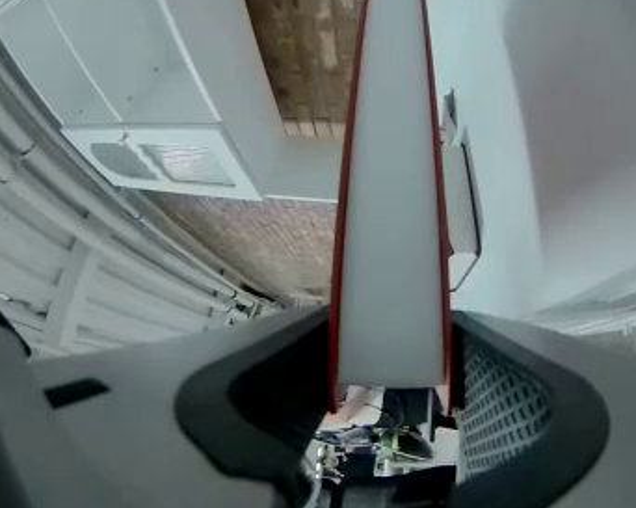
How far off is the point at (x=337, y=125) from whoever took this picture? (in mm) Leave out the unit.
911
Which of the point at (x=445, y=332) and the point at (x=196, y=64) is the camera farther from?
point at (x=196, y=64)
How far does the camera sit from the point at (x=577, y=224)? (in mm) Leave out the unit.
133
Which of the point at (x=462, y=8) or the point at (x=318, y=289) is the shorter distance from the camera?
point at (x=462, y=8)
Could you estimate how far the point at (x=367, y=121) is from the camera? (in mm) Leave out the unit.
107
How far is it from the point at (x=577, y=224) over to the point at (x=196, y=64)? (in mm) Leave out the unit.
612
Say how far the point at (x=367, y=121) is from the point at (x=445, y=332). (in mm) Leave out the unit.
88
